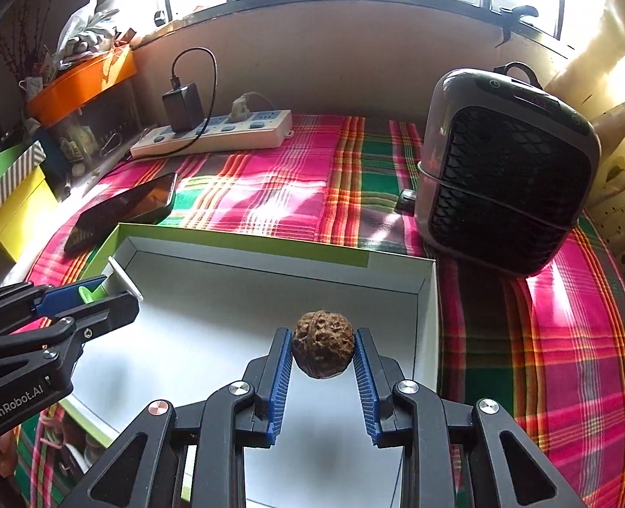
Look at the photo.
What depth would a depth sensor at the camera report for the spot at pixel (444, 417)? In centimetres, please. No need to be exact. Reply in plain English.
Answer: The spot at pixel (444, 417) appears at a camera distance of 6 cm.
The spot at pixel (198, 273) closer than the spot at pixel (346, 426)?
Answer: No
Has the spot at pixel (182, 386) got more than 25 cm of space between it and the camera?
Answer: No
What is the direct line distance between the spot at pixel (182, 386) and the spot at pixel (332, 130)? In centimetres, please. No need to be exact. Reply in plain English.
Answer: In the real scene, the spot at pixel (182, 386) and the spot at pixel (332, 130) are separated by 34 cm, point to point.
Estimate the distance that separates the spot at pixel (444, 417) and the spot at pixel (373, 471). In centimetres, please. No need to be exact. Reply in plain English.
Answer: Straight-line distance, the spot at pixel (444, 417) to the spot at pixel (373, 471): 7 cm.
Please tell me the depth of the spot at pixel (373, 471) as seen from the camera. In centimetres, please. No need to be exact. Reply in plain English.
Answer: From the viewpoint of this photo, the spot at pixel (373, 471) is 10 cm away.
I'd like the distance from the camera to the spot at pixel (332, 130). In centimetres, please. No need to be exact. Reply in plain English.
Answer: The range from the camera to the spot at pixel (332, 130) is 34 cm.
